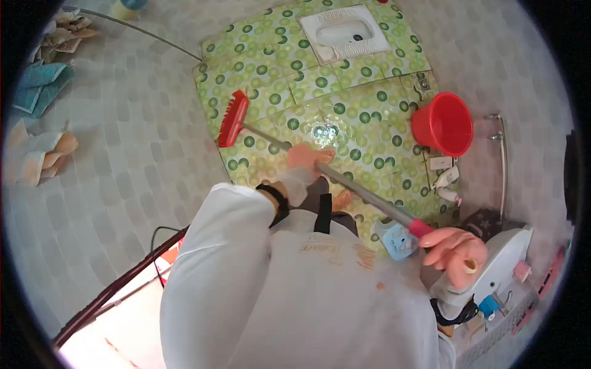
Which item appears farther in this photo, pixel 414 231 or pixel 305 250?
pixel 414 231

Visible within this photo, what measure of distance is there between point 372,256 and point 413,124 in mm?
1183

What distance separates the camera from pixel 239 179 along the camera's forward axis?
1.254 meters

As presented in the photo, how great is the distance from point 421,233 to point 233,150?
120.0cm

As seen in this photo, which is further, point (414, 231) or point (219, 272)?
point (414, 231)

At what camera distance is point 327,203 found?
472 mm

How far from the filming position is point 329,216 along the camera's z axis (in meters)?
0.420

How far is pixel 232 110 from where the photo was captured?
3.750 feet

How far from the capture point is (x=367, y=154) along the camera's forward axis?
3.676ft

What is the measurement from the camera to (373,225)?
1186 mm

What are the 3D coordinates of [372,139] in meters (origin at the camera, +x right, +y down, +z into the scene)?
(0.516, -0.250, 1.099)

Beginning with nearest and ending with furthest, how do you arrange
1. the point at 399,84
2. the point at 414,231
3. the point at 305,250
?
the point at 305,250 → the point at 414,231 → the point at 399,84

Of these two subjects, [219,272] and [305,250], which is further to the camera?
[305,250]

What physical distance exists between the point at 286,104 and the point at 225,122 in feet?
1.361

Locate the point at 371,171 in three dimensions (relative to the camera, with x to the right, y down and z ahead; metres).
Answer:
(0.520, -0.046, 1.144)

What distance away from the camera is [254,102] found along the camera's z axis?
1118 mm

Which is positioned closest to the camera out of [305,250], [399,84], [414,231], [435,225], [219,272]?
[219,272]

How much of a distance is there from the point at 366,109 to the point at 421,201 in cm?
75.7

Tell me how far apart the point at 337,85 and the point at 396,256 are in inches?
45.54

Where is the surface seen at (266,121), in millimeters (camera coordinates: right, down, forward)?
(-157, -366, 1146)

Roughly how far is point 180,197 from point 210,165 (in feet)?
1.299

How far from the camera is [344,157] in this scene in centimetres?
114.8

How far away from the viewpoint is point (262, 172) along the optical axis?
1222mm
